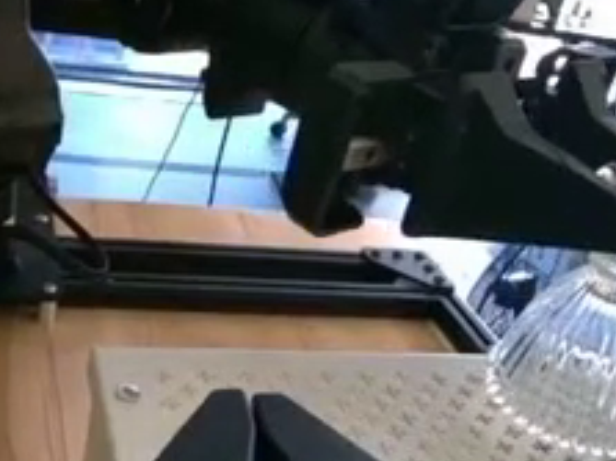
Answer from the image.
range to the spot at (283, 379): 338 mm
range to the spot at (178, 338): 622 mm
range to the spot at (473, 153): 308 mm
